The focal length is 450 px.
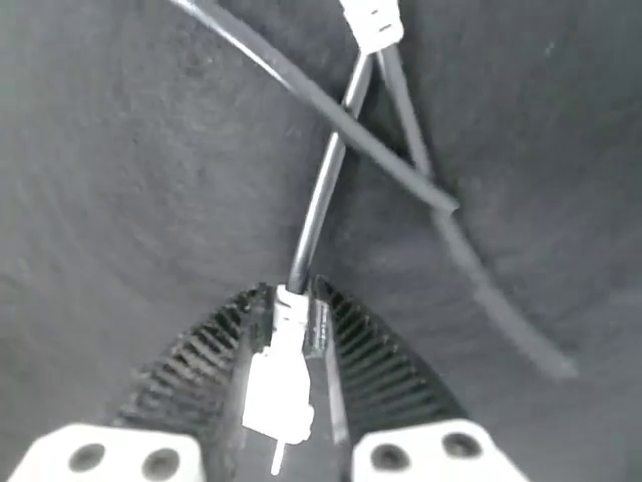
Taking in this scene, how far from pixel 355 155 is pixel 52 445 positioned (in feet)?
0.289

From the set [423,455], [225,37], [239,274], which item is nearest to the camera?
[423,455]

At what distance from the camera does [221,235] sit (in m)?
0.132

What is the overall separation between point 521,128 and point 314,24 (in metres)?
0.056

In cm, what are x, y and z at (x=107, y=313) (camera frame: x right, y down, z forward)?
(-6.7, 2.6, 14.8)

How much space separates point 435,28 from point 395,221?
0.050 m

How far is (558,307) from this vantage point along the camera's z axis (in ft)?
0.465

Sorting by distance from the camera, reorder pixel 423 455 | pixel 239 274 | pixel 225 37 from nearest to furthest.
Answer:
pixel 423 455, pixel 225 37, pixel 239 274

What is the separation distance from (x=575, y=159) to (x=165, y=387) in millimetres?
111

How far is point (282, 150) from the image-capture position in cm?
11.8

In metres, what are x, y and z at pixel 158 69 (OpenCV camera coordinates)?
(-0.037, -0.039, 0.109)

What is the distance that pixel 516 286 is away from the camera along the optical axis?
0.138 m

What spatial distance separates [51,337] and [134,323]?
3.0 cm

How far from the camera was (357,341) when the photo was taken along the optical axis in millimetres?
103

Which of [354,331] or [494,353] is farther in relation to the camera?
[494,353]

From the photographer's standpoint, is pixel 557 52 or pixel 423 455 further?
pixel 557 52

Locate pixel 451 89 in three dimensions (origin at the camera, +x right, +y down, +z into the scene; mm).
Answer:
(33, -35, 110)

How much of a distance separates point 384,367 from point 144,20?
0.305 feet

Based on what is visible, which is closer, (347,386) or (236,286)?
(347,386)

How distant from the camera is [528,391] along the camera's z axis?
16.1 cm

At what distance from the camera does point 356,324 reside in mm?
109

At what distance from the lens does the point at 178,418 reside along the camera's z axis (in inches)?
3.21

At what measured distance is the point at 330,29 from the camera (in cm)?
10.3
